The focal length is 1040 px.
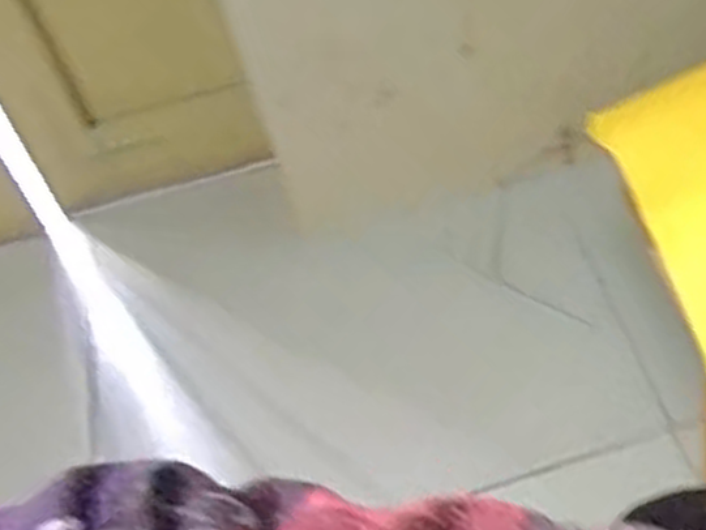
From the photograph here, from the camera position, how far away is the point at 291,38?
3.892ft

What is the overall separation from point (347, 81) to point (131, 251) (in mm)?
359

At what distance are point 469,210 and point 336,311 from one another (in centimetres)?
22.5

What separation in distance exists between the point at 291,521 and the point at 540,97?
103.9 cm

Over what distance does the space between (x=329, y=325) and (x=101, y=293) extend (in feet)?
0.94

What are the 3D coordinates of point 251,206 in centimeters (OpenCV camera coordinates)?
(-12.2, -7.2, 133.3)

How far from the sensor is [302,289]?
1.39 m

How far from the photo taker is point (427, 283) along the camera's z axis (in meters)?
1.37

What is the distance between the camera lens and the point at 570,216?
132.5cm

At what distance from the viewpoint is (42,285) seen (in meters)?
1.36

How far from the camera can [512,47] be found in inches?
48.05

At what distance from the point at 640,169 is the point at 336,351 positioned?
838 millimetres

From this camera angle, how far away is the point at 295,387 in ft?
4.72

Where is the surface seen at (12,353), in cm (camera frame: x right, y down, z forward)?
(-41.6, 11.0, 138.9)

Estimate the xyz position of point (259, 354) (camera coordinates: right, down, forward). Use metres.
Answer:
(-0.120, 0.119, 1.424)

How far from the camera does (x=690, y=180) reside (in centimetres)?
61.2

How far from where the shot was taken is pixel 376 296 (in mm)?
1385
